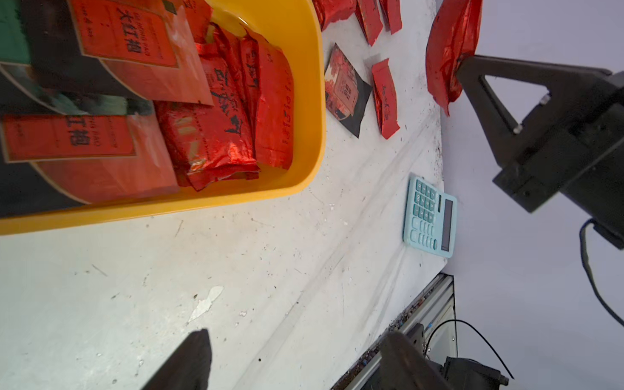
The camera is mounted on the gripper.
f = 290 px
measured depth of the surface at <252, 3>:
233mm
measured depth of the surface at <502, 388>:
396mm
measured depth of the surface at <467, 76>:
219mm
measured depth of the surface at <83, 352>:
176mm
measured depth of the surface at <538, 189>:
172mm
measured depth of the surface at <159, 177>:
156mm
